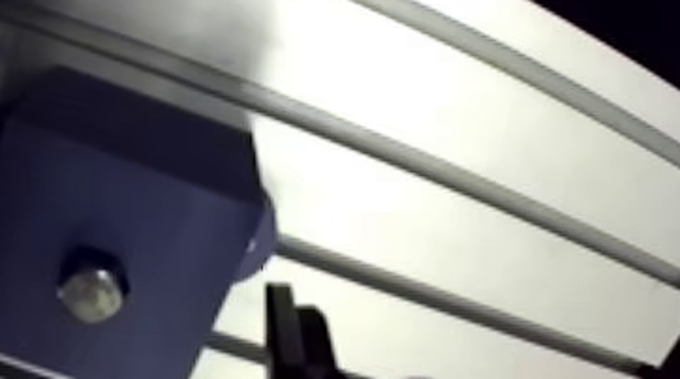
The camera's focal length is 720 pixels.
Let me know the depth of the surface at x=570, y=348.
About 32 cm.
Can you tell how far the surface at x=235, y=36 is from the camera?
About 24 cm.
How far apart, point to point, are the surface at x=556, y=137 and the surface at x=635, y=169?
About 4 cm.
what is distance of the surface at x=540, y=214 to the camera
About 30 cm.
